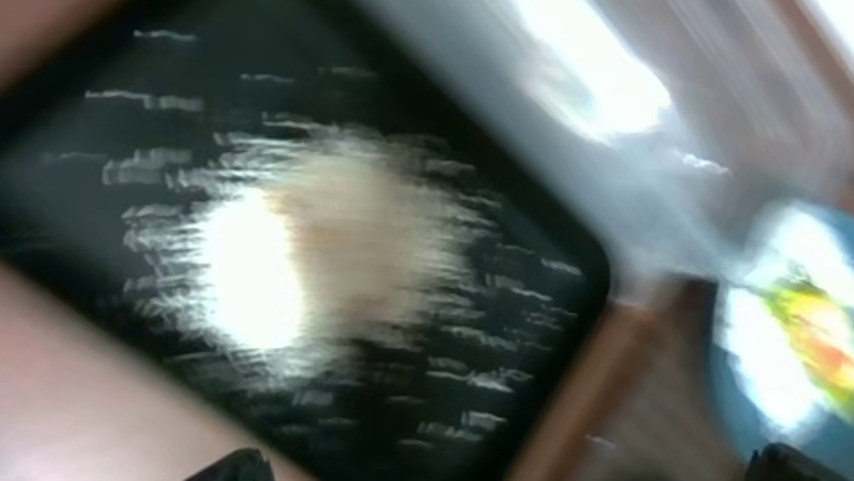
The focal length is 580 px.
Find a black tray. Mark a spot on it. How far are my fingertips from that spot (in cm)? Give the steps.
Where the fingertips would meet: pixel (500, 476), depth ≈ 9.5 cm
Black tray: pixel (241, 16), depth ≈ 27.9 cm
Ahead = object depth − fingertip depth = 27.9 − 9.5 = 18.4 cm
Right of the fingertips ≈ -12.9 cm
Down from the fingertips ≈ -15.9 cm
Total distance = √(ahead² + right² + down²) = √(18.4² + (-12.9)² + (-15.9)²) = 27.5 cm
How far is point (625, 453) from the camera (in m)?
0.358
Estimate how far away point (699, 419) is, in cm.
38.6
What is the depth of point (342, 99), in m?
0.297
